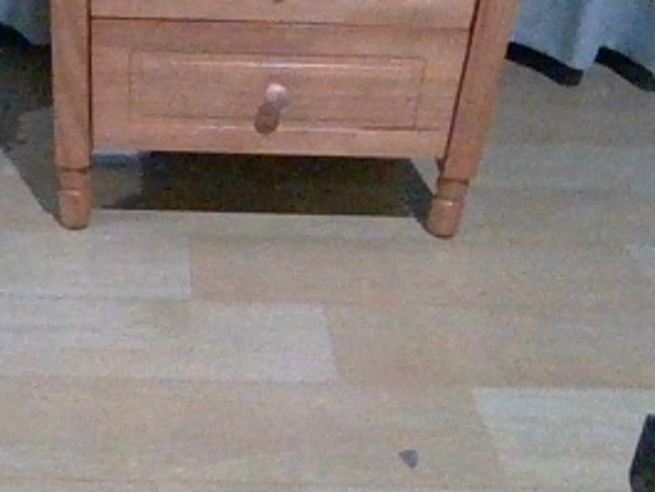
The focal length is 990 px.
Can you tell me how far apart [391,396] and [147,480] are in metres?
0.239

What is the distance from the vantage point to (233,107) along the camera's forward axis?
0.985 meters

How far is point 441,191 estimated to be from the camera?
107.6cm

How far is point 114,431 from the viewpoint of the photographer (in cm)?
80.7

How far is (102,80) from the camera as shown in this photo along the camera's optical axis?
0.950 m

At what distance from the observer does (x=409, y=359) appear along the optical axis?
3.087 ft

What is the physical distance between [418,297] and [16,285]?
40.5cm

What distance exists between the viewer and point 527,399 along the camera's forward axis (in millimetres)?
915

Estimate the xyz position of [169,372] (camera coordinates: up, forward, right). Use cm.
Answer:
(-11.4, 88.2, -14.3)

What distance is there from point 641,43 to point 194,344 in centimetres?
87.7

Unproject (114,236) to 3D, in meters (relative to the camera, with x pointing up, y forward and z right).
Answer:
(0.011, 1.052, -0.231)

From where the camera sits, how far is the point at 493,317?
3.321 ft

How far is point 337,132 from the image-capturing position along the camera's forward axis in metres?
1.013

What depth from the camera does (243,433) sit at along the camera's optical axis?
0.827 metres

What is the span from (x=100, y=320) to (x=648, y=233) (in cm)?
62.8

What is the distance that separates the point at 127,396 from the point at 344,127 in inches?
13.95

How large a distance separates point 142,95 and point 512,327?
42.7 cm

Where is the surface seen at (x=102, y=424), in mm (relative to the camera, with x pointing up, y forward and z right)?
(-150, 814, -189)
